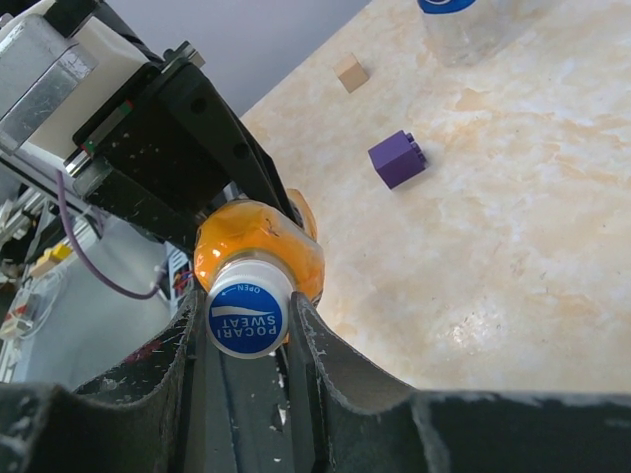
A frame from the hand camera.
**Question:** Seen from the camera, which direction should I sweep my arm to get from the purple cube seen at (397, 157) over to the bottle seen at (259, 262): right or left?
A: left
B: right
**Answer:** A: left

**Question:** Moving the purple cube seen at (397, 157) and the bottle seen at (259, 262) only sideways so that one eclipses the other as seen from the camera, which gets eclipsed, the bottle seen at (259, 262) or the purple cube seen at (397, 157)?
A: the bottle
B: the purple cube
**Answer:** B: the purple cube

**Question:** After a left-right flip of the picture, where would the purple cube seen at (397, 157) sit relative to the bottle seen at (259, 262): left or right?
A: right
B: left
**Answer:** B: left

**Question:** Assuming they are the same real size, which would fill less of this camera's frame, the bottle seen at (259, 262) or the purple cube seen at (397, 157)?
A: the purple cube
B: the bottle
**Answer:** A: the purple cube

